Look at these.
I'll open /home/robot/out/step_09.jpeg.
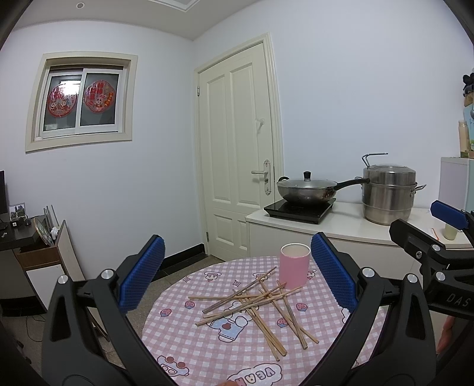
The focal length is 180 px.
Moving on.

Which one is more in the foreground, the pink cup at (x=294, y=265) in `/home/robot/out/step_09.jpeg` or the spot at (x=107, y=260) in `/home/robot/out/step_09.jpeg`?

The pink cup at (x=294, y=265) in `/home/robot/out/step_09.jpeg`.

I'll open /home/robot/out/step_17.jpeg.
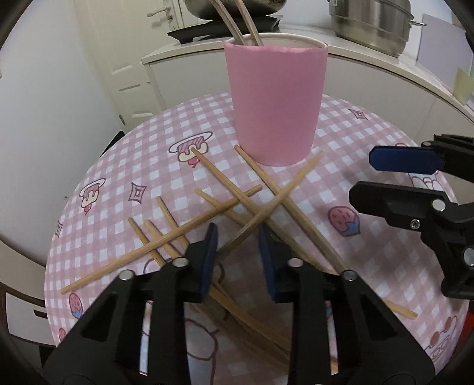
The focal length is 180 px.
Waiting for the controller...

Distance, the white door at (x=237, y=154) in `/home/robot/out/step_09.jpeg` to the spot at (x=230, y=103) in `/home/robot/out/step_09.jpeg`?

0.455 m.

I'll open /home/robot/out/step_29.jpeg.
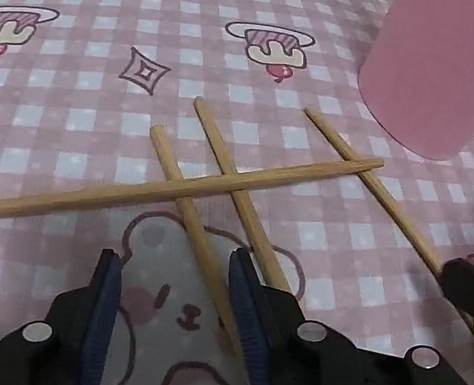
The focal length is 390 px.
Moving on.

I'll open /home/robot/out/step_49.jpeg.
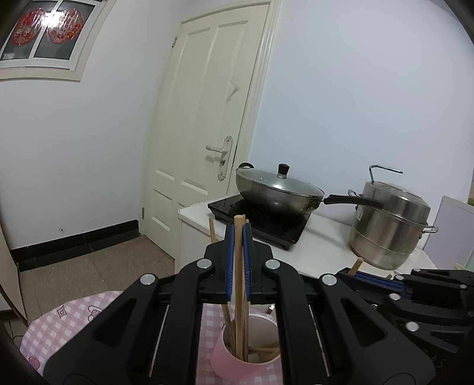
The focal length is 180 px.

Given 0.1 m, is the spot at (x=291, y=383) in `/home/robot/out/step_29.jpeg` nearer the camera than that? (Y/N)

Y.

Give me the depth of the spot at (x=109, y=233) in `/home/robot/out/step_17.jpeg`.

0.146 m.

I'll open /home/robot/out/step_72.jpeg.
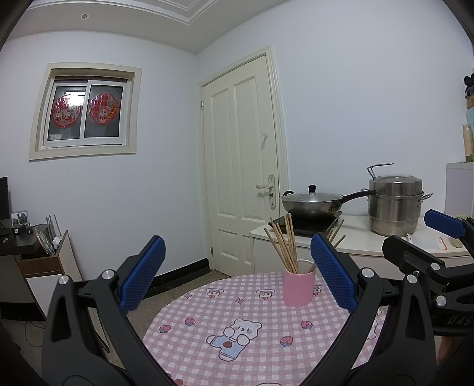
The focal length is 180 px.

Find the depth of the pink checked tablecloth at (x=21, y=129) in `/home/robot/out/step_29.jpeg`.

0.142 m.

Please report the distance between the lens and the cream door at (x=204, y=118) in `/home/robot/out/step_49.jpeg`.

1.065 m.

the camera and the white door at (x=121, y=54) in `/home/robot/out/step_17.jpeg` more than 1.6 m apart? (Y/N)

N.

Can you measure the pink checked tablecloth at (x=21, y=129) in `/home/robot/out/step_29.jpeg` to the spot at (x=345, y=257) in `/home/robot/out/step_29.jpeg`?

0.143 m.

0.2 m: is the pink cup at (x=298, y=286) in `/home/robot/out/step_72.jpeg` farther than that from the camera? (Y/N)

Y.

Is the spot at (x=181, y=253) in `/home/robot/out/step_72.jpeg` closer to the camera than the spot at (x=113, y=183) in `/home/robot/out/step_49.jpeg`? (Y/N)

N.

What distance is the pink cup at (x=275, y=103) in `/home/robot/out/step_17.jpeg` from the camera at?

0.118 m.

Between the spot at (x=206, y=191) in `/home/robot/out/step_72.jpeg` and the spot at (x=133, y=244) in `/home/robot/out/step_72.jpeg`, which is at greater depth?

The spot at (x=206, y=191) in `/home/robot/out/step_72.jpeg`.

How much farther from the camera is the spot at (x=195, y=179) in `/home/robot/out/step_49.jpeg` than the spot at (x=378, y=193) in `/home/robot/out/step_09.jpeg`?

0.553 m.

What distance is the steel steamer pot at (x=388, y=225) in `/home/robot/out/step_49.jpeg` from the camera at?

0.379 m.

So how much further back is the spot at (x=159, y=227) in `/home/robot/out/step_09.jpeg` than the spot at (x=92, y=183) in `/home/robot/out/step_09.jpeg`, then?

0.476 m.

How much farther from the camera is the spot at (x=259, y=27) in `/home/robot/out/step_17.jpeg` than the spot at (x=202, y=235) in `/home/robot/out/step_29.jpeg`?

0.159 m.

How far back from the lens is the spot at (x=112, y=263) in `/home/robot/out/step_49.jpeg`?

1.035 m.

